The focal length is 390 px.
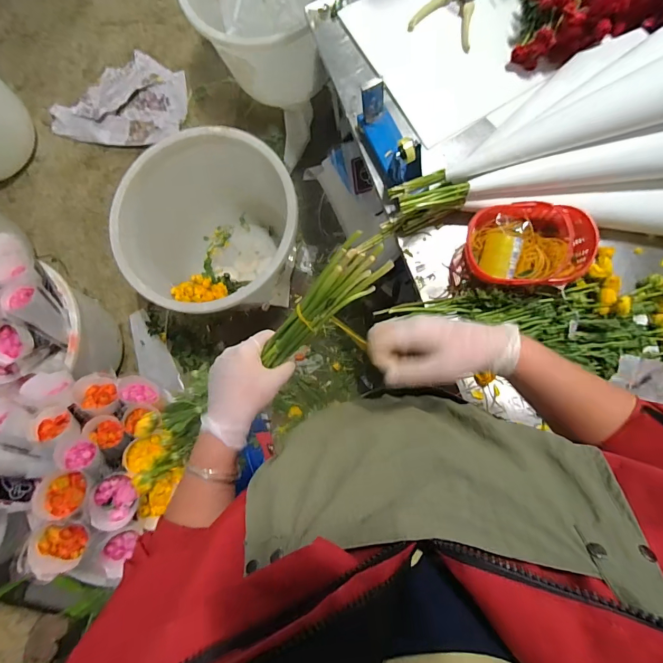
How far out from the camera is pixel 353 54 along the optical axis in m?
0.799

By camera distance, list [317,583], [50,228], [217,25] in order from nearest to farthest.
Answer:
[317,583]
[217,25]
[50,228]

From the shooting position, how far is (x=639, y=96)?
58.3cm

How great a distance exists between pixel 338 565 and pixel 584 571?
0.133 m

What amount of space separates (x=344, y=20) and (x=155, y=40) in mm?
1479

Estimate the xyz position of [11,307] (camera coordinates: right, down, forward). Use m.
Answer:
(-0.871, -0.065, 1.051)

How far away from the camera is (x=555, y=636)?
0.172 m

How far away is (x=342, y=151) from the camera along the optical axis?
1220mm

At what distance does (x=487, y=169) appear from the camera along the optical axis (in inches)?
26.39

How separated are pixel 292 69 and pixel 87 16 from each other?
1375mm

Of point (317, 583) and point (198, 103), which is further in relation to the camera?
point (198, 103)

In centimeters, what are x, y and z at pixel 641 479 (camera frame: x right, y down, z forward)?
(20.4, 9.8, 25.4)

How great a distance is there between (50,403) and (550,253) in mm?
1273

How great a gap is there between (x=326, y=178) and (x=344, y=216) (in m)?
0.145

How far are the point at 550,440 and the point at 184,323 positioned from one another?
1495 millimetres

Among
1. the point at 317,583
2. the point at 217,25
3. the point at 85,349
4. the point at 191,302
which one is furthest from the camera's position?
the point at 217,25

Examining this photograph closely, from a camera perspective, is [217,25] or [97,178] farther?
[97,178]

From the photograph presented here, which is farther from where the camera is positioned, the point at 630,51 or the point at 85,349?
the point at 85,349

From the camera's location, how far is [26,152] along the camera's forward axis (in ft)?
5.882

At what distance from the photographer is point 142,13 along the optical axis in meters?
1.981

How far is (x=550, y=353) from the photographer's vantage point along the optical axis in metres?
0.377

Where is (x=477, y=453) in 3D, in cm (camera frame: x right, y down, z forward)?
(11.2, 9.4, 29.6)

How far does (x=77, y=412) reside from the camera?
107.0 centimetres
